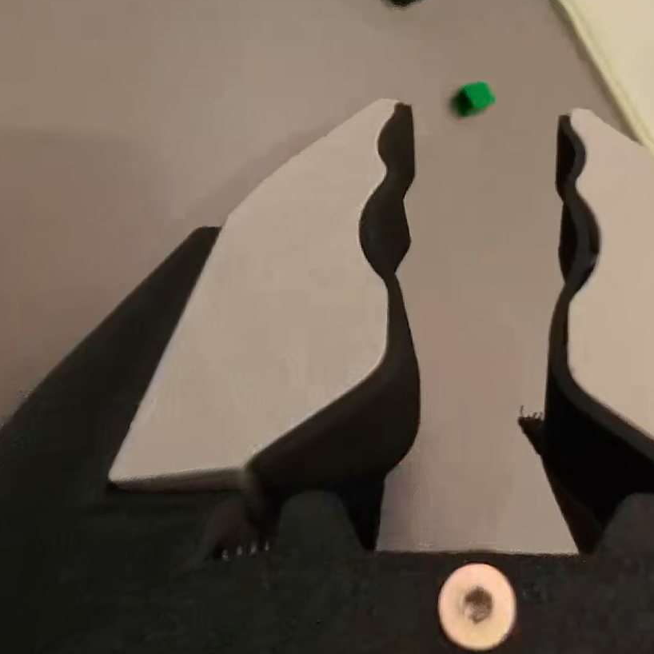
**What's the distance from my viewpoint to point <111, 111>?
1) 6.3 in
2) 26.1 in
3) 12.8 in**
1) 6.3 in

**distance camera the small bright green brick at <473, 98>
1) 7.4 in
2) 32.9 in
3) 15.6 in
4) 69.5 in**
1) 7.4 in

**Compare the depth of point <217, 270> and point <478, 316>. Which is farther?
1) point <478, 316>
2) point <217, 270>**
1) point <478, 316>

**I'm wondering how far point <478, 316> is from the small bright green brick at <473, 98>.
1) 5.0 in
2) 17.2 in
3) 2.7 in
4) 9.2 in**
3) 2.7 in

